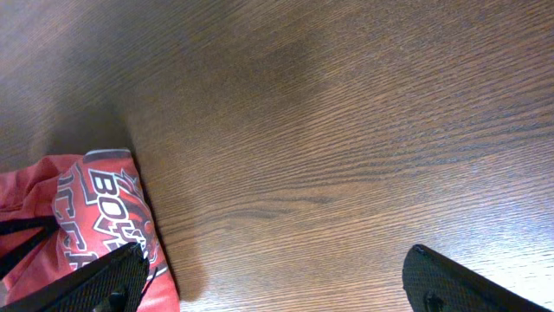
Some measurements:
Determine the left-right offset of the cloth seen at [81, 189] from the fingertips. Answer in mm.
181 millimeters to the left
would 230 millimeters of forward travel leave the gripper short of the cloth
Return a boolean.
false
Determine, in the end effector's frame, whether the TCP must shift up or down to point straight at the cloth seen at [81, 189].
down
